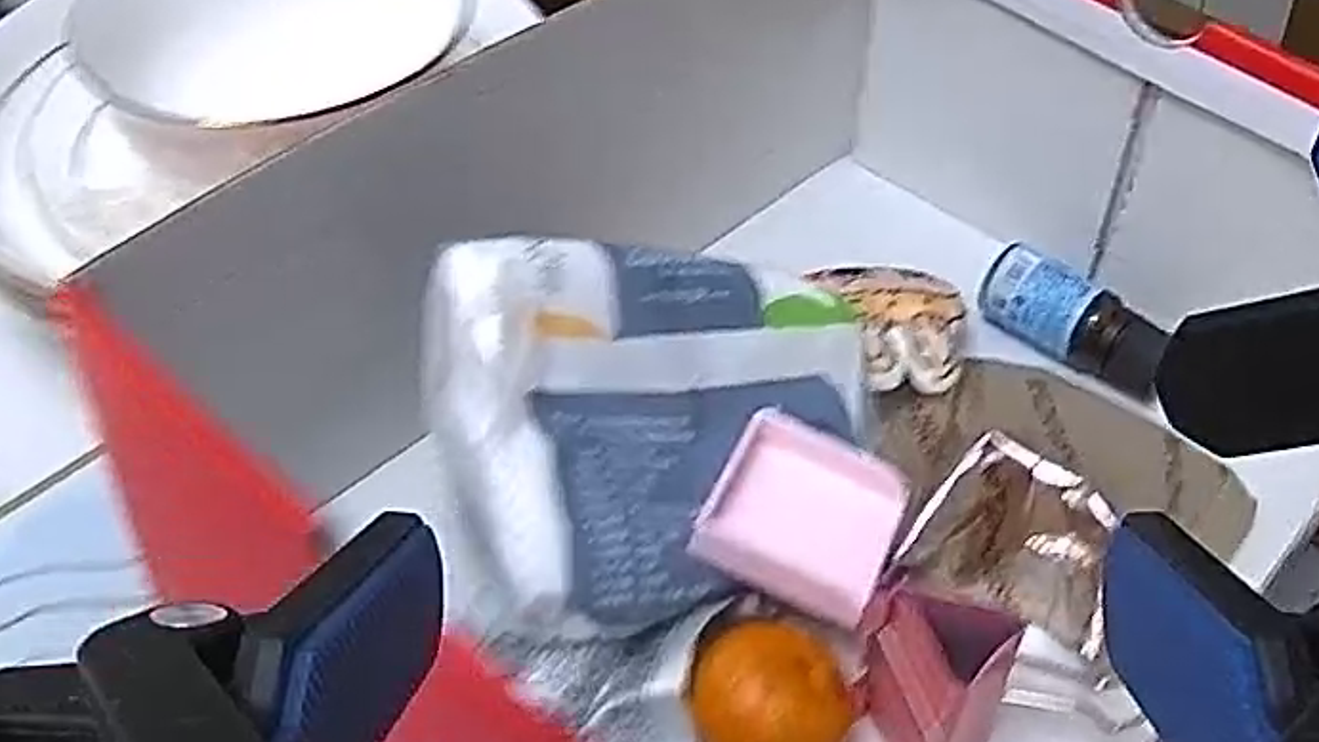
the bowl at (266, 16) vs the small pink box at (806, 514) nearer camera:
The small pink box
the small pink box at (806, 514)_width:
44 mm
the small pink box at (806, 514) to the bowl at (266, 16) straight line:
220 mm
